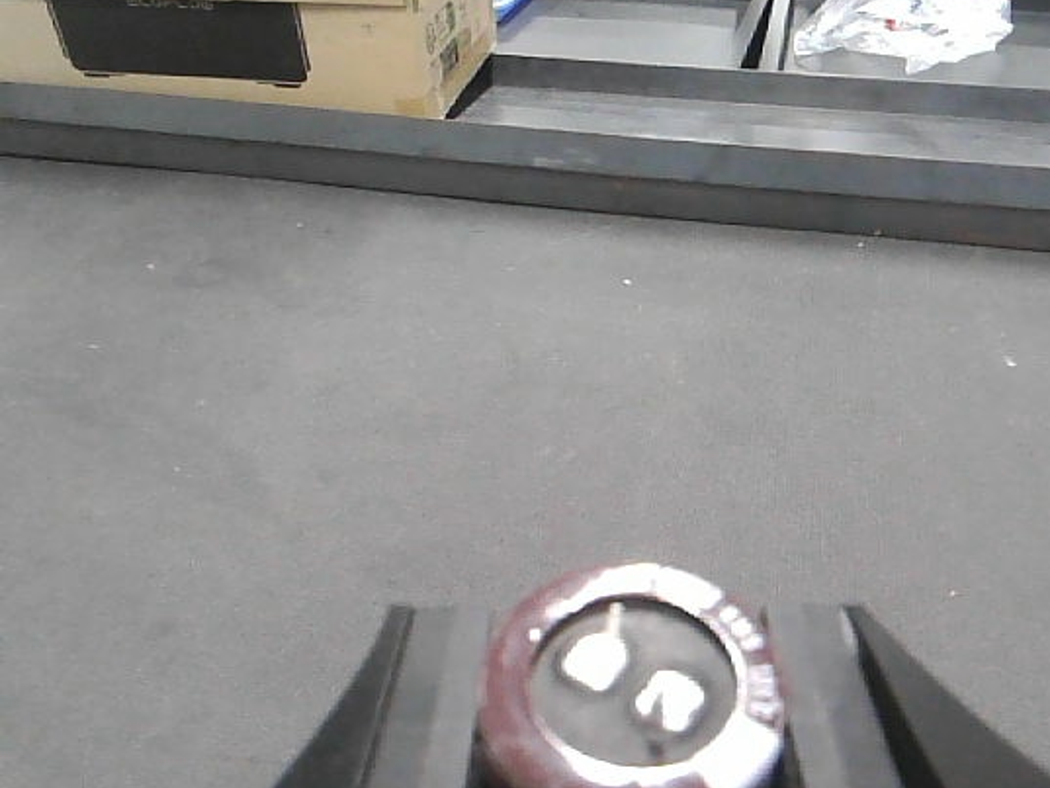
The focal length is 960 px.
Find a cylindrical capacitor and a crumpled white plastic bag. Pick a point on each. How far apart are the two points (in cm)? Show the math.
Cylindrical capacitor: pixel (636, 710), depth ≈ 8.8 cm
Crumpled white plastic bag: pixel (910, 16), depth ≈ 142.7 cm
Gap across the image ≈ 74.8 cm
Depth gap = 142.7 − 8.8 = 133.9 cm
Distance = √(gap across the image² + depth gap²) = √(74.8² + 133.9²) = 153.4 cm
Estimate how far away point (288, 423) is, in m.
0.667
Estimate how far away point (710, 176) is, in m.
0.851
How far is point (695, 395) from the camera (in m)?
0.691
